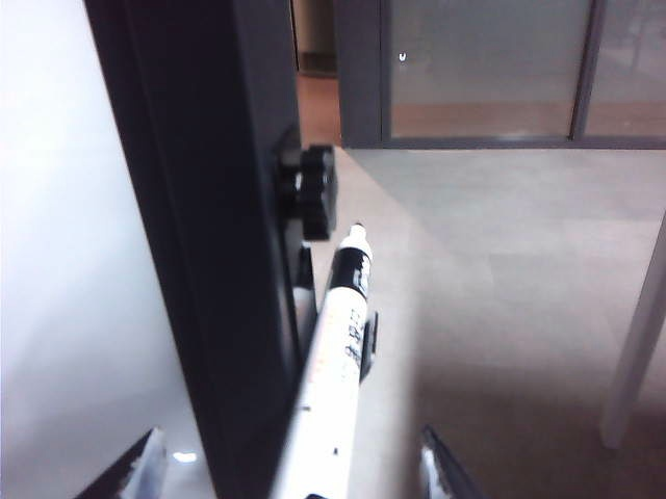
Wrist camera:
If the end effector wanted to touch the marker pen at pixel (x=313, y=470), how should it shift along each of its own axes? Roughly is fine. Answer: The fingertips need to go 0 cm right, 1 cm down and 0 cm back.
